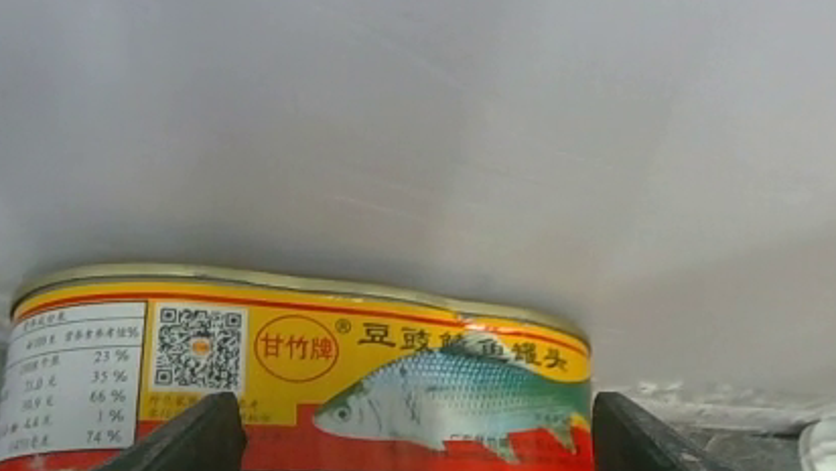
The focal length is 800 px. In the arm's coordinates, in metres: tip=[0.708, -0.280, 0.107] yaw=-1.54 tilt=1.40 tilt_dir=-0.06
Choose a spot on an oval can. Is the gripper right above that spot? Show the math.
Oval can: pixel (301, 392)
Spot straight below the gripper: (373, 440)
Gap right in the image ≈ -0.017 m
Gap up in the image ≈ 0.008 m
Image right, in the arm's axes = (cos(yaw), sin(yaw)) = (cos(-1.54), sin(-1.54)) = (0.031, -1.000)
Image up, in the arm's axes = (-sin(yaw), cos(yaw)) = (1.000, 0.031)
Move = gap right × image right + gap up × image up = -0.017 × (0.031, -1.000) + 0.008 × (1.000, 0.031) = (0.007, 0.017) m
New position = tip + move = (0.708, -0.280) + (0.007, 0.017) = (0.715, -0.263) m
Distance to move = √(0.007² + 0.017²) = 0.018 m
Lined up (within 0.02 m)? 0.018 < 0.02, so yes
